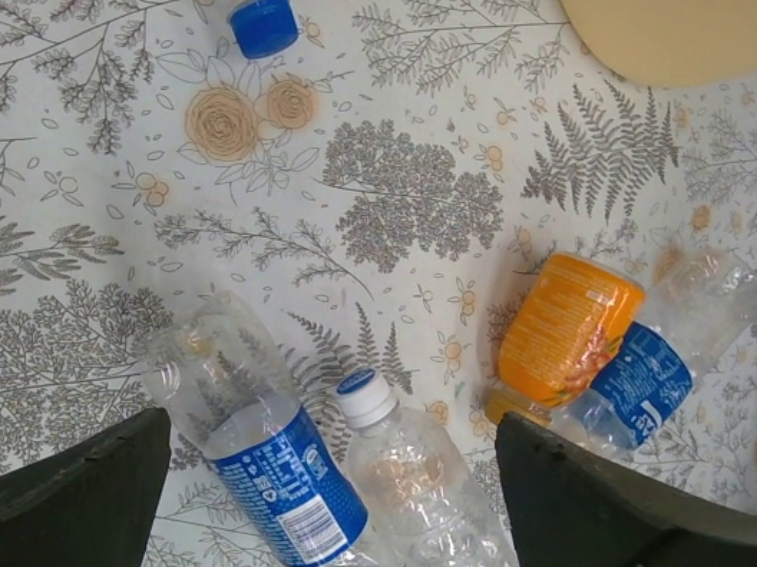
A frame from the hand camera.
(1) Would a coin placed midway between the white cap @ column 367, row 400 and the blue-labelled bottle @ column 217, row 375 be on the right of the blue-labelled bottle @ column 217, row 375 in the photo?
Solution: yes
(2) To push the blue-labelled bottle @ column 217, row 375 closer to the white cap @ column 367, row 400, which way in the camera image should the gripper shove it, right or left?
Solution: right
